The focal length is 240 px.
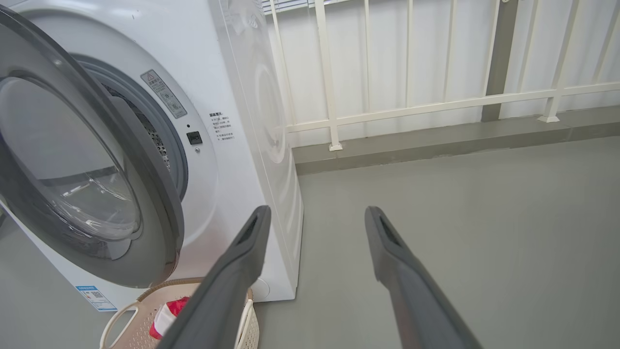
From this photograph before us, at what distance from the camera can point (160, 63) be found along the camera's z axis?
1.150 feet

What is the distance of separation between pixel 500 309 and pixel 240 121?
680 millimetres

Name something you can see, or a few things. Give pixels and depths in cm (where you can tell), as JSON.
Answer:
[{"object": "machine", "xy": [242, 121], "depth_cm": 39.8}, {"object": "white railing", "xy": [412, 106], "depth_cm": 133.1}, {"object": "blue label", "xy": [94, 296], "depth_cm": 64.4}, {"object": "basket", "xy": [130, 314]}]

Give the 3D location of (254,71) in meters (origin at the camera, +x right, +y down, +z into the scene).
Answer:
(-0.118, -0.259, 0.491)

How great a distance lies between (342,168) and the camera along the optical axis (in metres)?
1.338

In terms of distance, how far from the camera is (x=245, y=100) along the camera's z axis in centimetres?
41.7

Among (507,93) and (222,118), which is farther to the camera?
(507,93)

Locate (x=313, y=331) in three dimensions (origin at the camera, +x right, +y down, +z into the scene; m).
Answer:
(0.007, 0.325, 0.563)

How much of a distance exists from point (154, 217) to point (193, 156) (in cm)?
16.2

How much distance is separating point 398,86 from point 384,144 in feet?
1.043

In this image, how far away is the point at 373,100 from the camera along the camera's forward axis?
4.344 feet

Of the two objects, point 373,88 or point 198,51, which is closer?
point 198,51

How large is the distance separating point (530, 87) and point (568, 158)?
0.481 m

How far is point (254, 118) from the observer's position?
462 mm

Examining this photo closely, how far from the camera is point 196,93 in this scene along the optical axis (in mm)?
371

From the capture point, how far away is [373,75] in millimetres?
1267

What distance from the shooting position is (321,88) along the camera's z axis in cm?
129.7
